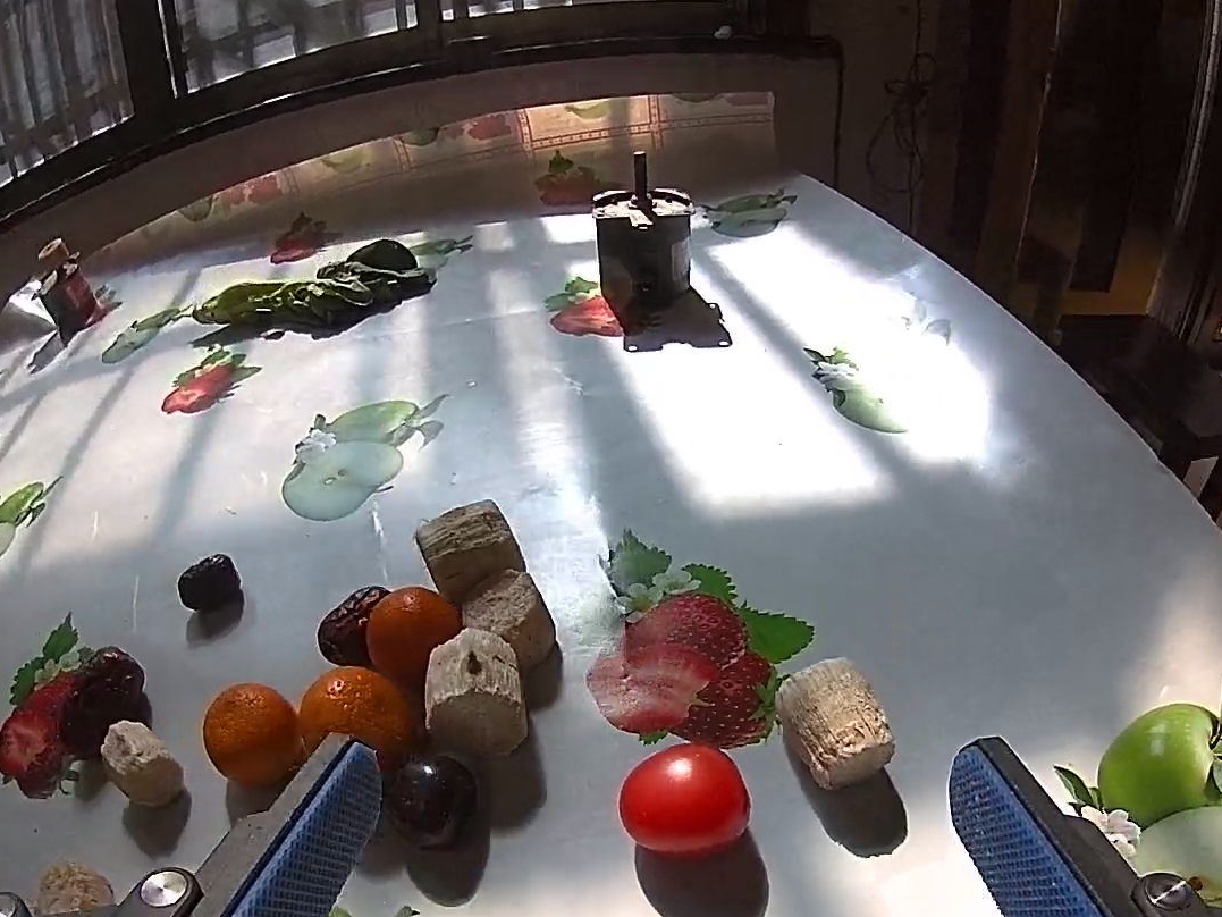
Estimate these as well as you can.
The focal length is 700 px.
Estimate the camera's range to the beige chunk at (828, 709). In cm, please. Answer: ~17 cm
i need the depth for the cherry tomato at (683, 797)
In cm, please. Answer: ~16 cm
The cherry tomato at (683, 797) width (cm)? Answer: ~3 cm
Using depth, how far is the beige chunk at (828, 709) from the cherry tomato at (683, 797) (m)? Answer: ~0.04 m
